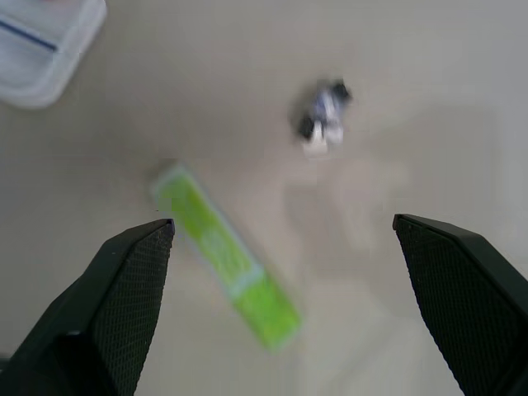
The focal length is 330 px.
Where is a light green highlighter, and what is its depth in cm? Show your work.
Position in the image: (262, 304)
Opposite edges: (163, 174), (290, 339)
Span in the image = √((290 − 163)² + (339 − 174)²) = 208 px
Physical span ≈ 12.5 cm
Distance = focal length × physical span ÷ span in the image = 330 × 12.5 ÷ 208 = 19.8 cm
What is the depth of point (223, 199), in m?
0.20
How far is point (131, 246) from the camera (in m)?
0.07
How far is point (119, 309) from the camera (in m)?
0.07
